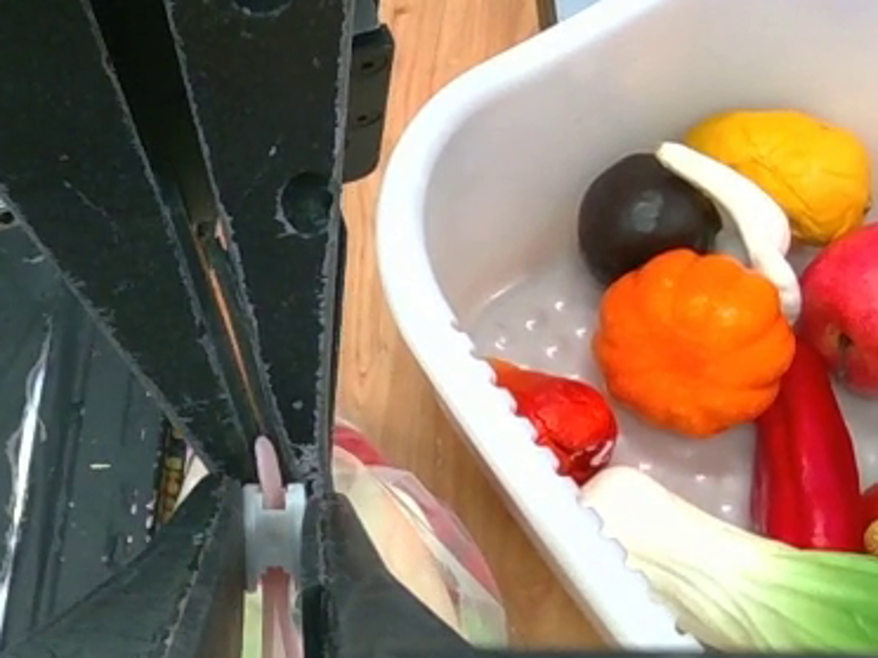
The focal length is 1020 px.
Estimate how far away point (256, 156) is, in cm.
12.4
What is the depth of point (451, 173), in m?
0.387
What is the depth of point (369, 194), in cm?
52.8
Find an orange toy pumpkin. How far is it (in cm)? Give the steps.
Location: (697, 343)
Opposite edges: (659, 255), (726, 429)
Size in the image = √((726 − 659)² + (429 − 255)²) = 186 px
Actual size ≈ 7.9 cm
Distance = focal length × actual size / size in the image = 1020 × 7.9 / 186 = 43.3 cm
